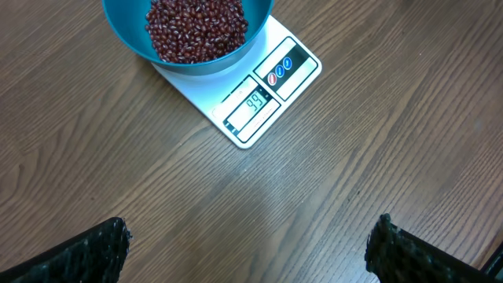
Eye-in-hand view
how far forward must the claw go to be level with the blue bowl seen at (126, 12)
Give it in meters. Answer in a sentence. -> The blue bowl seen at (126, 12) lies ahead of the gripper tips, along the gripper axis, by 0.230 meters.
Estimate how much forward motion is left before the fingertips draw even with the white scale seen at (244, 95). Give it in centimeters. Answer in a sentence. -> For the fingertips to be even with the white scale seen at (244, 95), the arm must advance 23.6 centimeters.
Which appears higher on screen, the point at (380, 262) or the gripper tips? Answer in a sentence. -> The gripper tips are higher in the image.
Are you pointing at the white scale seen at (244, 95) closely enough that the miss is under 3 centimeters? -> Yes
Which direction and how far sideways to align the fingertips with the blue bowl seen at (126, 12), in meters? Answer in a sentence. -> Measured sideways from the fingers, the position of the blue bowl seen at (126, 12) is 0.133 meters left.
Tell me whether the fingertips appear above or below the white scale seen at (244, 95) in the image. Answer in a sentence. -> In the image, the fingertips are below the white scale seen at (244, 95).
